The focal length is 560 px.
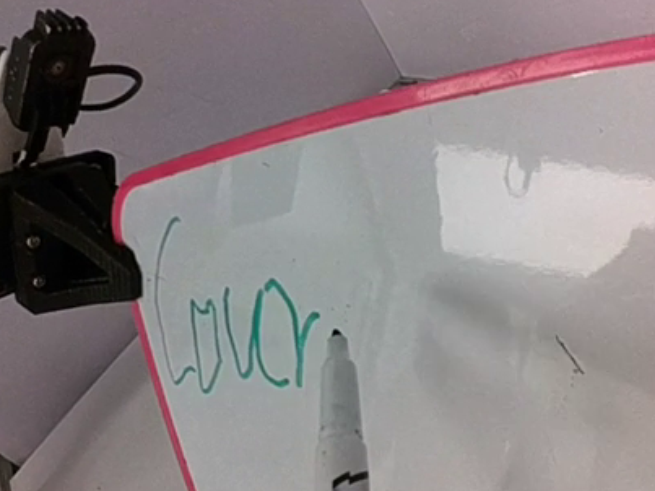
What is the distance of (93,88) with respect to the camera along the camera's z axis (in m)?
0.561

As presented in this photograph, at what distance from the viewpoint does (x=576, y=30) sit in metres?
0.491

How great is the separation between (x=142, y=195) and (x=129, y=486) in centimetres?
37.7

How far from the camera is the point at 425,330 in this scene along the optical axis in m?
0.143

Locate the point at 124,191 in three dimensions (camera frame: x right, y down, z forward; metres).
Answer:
(-0.085, -0.023, 0.223)

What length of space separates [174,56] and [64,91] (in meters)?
0.399

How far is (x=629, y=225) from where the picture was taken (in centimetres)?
10.7

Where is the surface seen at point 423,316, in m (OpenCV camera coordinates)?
(0.025, 0.018, 0.142)

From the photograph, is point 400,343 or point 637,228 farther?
point 400,343

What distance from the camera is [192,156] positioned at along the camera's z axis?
0.189 meters

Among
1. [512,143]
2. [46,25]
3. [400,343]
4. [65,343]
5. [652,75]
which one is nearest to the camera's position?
[652,75]

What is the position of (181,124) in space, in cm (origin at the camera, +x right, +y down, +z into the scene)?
(-17.1, -14.3, 63.2)

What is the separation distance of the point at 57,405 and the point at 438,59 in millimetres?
648

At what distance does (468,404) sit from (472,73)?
0.083 metres

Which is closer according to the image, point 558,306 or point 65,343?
point 558,306

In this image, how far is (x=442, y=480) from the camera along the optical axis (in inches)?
5.91

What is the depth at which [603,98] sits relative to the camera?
103 millimetres

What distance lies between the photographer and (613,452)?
120 millimetres

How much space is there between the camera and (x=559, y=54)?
0.350 feet

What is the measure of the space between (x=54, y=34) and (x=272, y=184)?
0.462 ft

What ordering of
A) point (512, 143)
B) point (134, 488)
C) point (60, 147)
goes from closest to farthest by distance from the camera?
point (512, 143) → point (60, 147) → point (134, 488)

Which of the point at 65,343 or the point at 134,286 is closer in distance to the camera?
the point at 134,286

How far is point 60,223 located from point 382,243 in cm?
16.3
